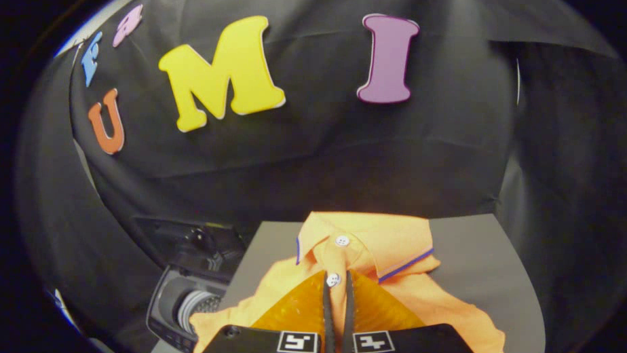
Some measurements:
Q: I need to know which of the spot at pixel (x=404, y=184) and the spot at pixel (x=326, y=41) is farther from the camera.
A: spot at pixel (x=404, y=184)
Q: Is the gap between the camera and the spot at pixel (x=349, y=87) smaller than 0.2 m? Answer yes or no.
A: No.
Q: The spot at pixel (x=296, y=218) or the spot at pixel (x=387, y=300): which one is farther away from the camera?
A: spot at pixel (x=296, y=218)
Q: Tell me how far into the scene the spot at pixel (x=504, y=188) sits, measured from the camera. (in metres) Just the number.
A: 0.452
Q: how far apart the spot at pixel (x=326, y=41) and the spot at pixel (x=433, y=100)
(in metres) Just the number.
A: 0.318
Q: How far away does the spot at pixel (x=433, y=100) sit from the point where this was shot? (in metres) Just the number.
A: 0.463
